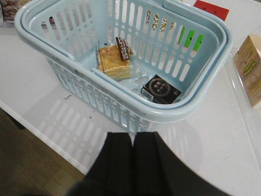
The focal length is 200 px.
the small carton at pixel column 251, row 69 camera distance	46.5 centimetres
farther from camera (the small dark tissue pack at pixel column 161, row 88 vs the spot at pixel column 89, row 178)	the small dark tissue pack at pixel column 161, row 88
true distance the spot at pixel column 205, row 164 to the small dark tissue pack at pixel column 161, row 88	17.3 centimetres
lens-to-bread at pixel column 113, row 61 distance	44.7 centimetres
depth to the spot at pixel column 50, row 49	28.1 centimetres
